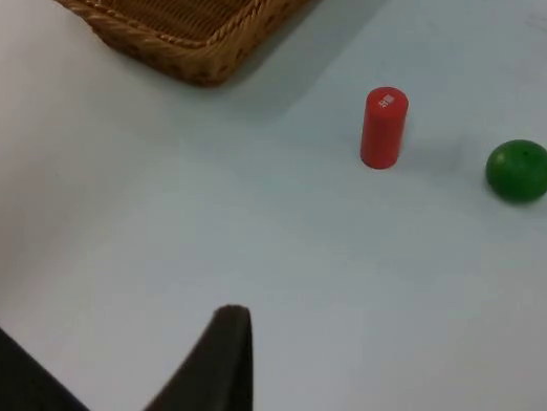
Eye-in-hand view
the cylinder how wide
(Unit: millimeters) Just the number.
Answer: 27
Tell me the distance from the viewpoint to the cylinder. (Unit: millimeters) Just the number.
Answer: 436
How far back from the lens is the ball (millimeters)? Just the number.
Answer: 423
